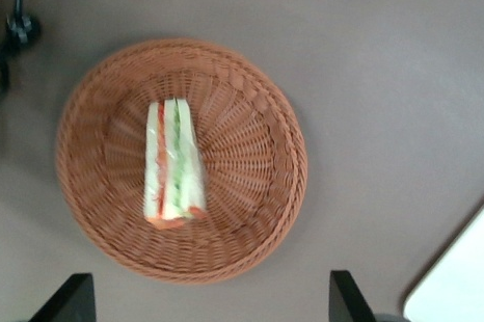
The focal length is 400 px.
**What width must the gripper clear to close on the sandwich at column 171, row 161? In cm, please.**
The sandwich at column 171, row 161: about 6.0cm.

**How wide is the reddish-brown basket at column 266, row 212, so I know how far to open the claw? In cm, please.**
My estimate is 29.5cm.

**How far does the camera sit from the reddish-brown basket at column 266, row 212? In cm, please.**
The reddish-brown basket at column 266, row 212 sits about 50.6cm away.

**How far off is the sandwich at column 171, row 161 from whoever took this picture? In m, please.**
The depth is 0.441m.

